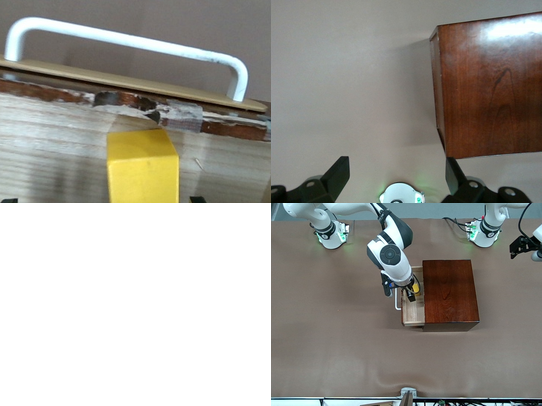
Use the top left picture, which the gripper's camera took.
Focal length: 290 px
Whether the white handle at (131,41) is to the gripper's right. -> yes
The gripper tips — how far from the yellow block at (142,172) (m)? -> 0.035 m
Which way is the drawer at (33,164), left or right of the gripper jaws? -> left
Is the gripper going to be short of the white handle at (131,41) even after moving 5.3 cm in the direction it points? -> no
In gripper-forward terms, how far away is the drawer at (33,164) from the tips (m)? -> 0.082 m
